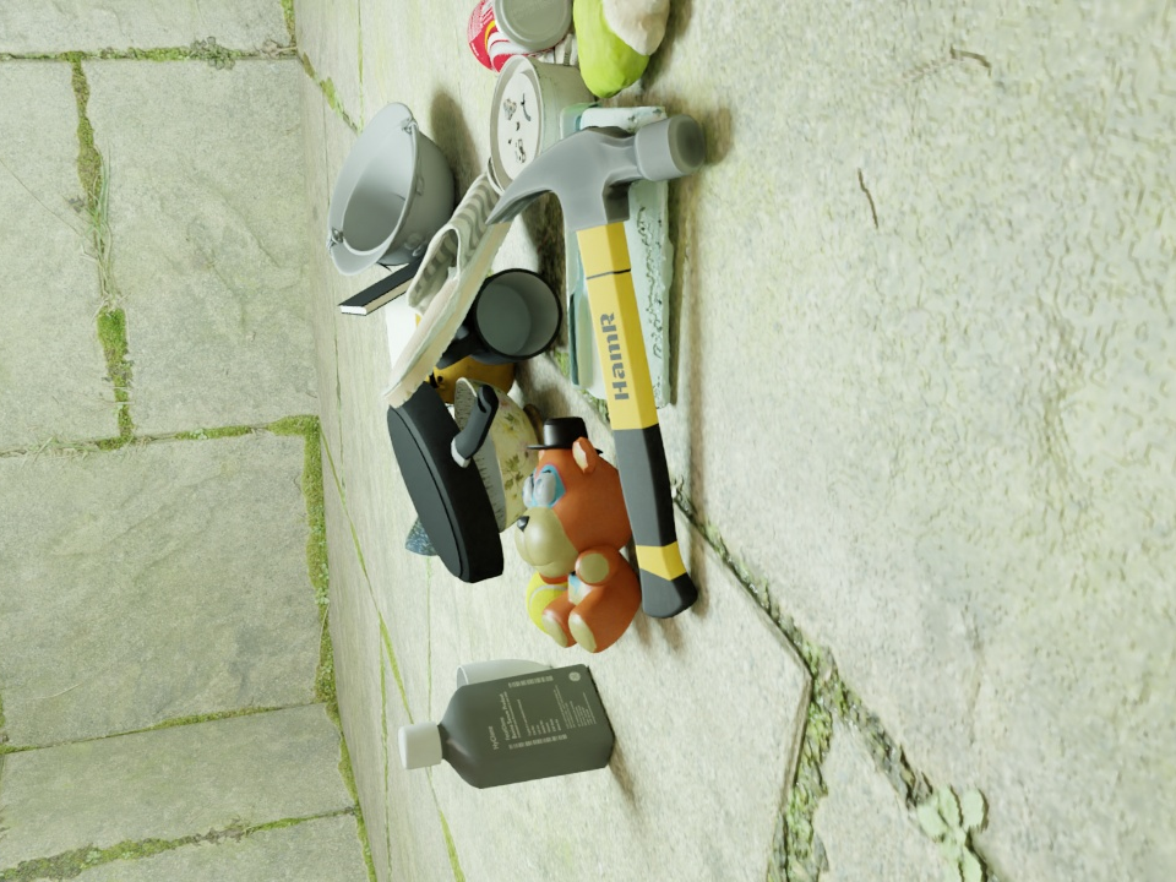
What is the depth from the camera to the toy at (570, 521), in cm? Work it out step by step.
Edges: (550, 419), (594, 652)
Actual size parallel to the image plane: about 17.9 cm
Size in pixels = sqrt((594 - 550)^2 + (652 - 419)^2) = 237 px
Focal length: about 1120 px
Depth = focal length * actual size / size in pixels = 1120 * 17.9 / 237 = 84.6 cm
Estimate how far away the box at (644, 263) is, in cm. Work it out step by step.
Edges: (596, 105), (602, 401)
Actual size parallel to the image plane: about 20.4 cm
Size in pixels = sqrt((602 - 596)^2 + (401 - 105)^2) = 296 px
Depth = focal length * actual size / size in pixels = 1120 * 20.4 / 296 = 77.2 cm
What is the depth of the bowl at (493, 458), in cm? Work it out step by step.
Edges: (460, 379), (515, 520)
Actual size parallel to the image plane: about 14.1 cm
Size in pixels = sqrt((515 - 460)^2 + (520 - 379)^2) = 151 px
Depth = focal length * actual size / size in pixels = 1120 * 14.1 / 151 = 104.6 cm
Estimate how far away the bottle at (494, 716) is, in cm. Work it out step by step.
Edges: (399, 745), (606, 711)
Actual size parallel to the image plane: about 18.0 cm
Size in pixels = sqrt((606 - 399)^2 + (745 - 711)^2) = 210 px
Depth = focal length * actual size / size in pixels = 1120 * 18.0 / 210 = 96.0 cm
